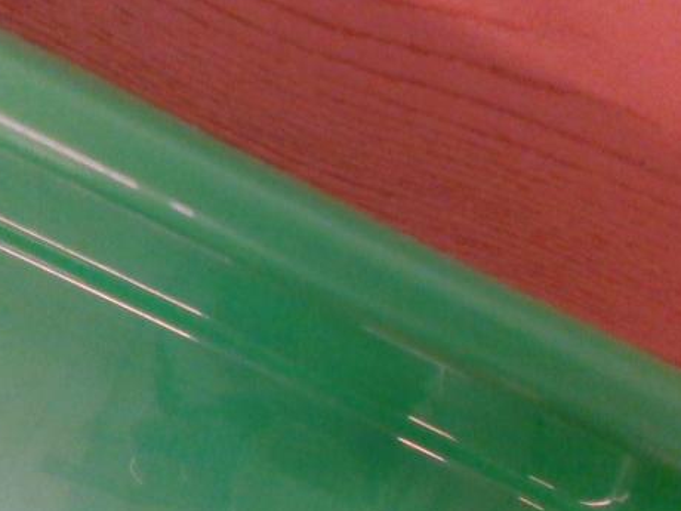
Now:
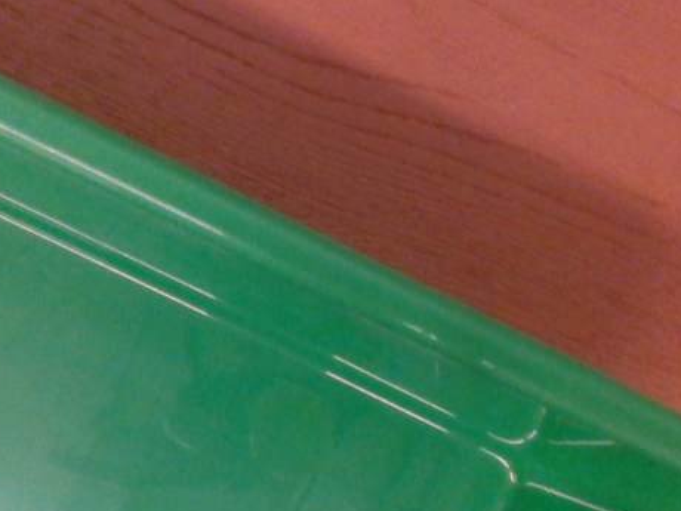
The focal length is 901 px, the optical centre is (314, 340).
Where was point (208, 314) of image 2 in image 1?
[177, 328]
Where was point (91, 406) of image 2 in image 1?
[16, 454]
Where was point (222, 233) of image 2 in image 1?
[168, 203]
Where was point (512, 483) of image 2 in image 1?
out of view
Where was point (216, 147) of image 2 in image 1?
[189, 99]
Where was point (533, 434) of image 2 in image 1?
[621, 497]
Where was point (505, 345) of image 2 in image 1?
[667, 403]
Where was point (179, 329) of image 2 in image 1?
[138, 348]
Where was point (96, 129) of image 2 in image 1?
out of view
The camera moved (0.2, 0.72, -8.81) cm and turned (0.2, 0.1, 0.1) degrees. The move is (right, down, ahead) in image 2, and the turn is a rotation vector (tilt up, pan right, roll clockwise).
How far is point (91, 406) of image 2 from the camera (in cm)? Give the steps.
In image 1: (16, 454)
Lens distortion: small
With the camera's turn undone = (16, 454) rotated by (-0.2, -0.1, -0.1) degrees = (14, 458)
Disparity in x = 14 - 91 = -77 px
Pixels from centre = 14 - 314 = -300 px
Depth = (focal length × move right - pixels from centre × move ahead) / disparity = (901 × 0.2 - (-300) × (-8.81)) / (-77) = (180.2 - 2643) / (-77) = -2462.8 / (-77) = 32.0 cm
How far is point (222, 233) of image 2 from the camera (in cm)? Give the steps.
In image 1: (168, 203)
Lens distortion: small
With the camera's turn undone = (168, 203) rotated by (-0.2, -0.1, -0.1) degrees = (166, 206)
Disparity in x = 166 - 222 = -56 px
Pixels from centre = 166 - 314 = -148 px
Depth = (focal length × move right - pixels from centre × move ahead) / disparity = (901 × 0.2 - (-148) × (-8.81)) / (-56) = (180.2 - 1303.88) / (-56) = -1123.68 / (-56) = 20.1 cm
